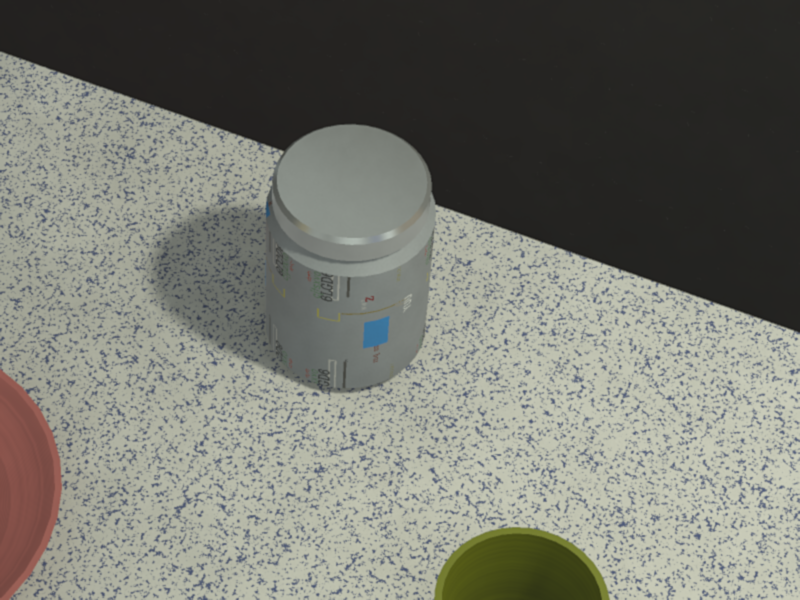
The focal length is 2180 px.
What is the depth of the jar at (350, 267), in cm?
101.5
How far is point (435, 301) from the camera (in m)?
1.042
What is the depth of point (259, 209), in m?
1.073
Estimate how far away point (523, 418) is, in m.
1.003
